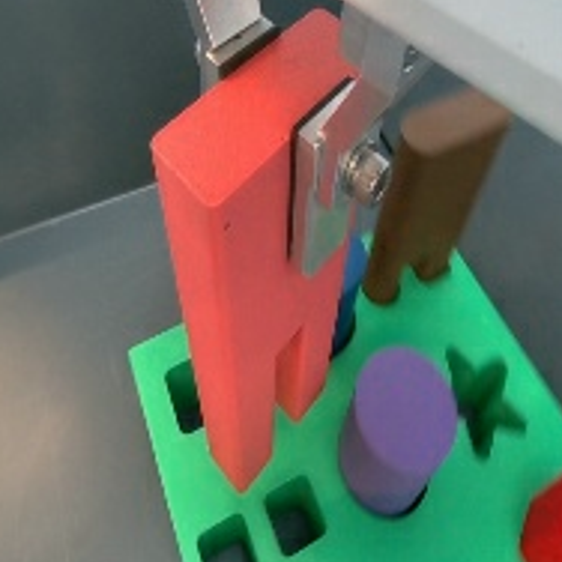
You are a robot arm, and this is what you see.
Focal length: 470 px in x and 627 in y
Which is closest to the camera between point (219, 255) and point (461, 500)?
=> point (219, 255)
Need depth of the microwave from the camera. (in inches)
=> microwave not found
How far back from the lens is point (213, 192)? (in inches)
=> about 4.4in
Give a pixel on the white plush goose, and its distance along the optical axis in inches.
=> no white plush goose in view
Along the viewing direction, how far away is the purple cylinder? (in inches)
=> about 8.7in
